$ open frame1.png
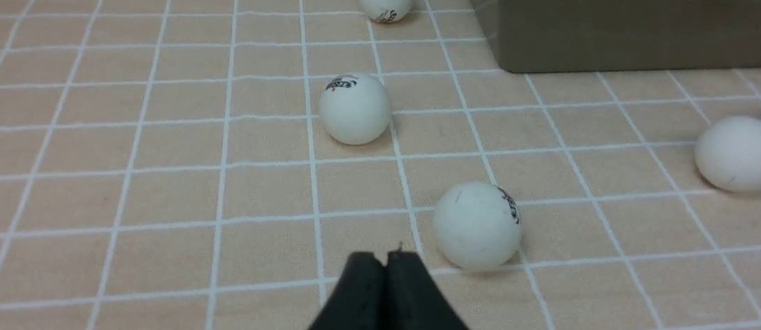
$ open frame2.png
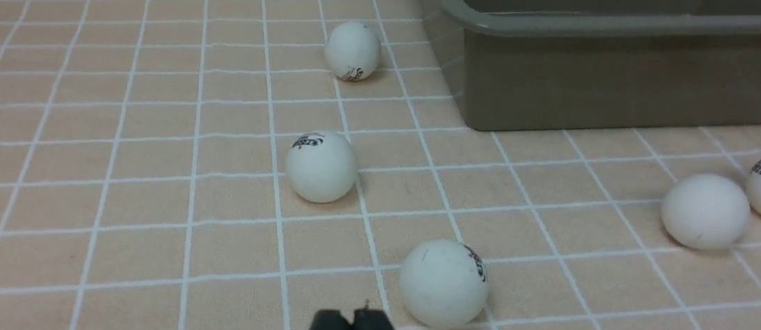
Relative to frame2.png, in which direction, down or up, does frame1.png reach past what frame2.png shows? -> down
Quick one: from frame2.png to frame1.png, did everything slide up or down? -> up
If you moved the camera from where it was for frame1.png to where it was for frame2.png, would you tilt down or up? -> up
